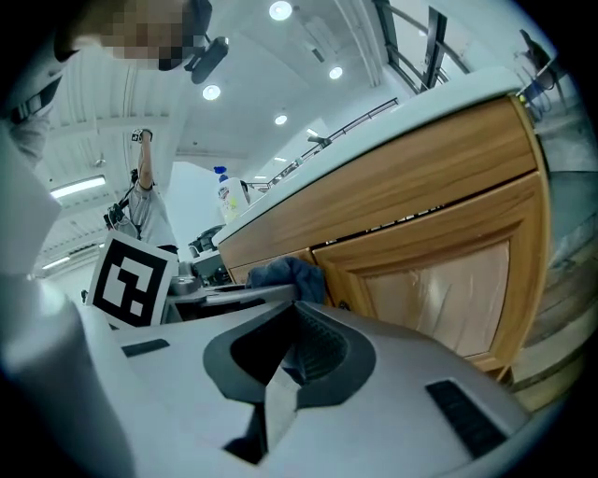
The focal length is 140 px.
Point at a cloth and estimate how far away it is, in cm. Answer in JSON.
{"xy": [285, 274], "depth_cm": 15.6}
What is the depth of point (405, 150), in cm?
9.5
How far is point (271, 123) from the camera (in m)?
4.553
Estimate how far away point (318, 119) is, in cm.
485.6
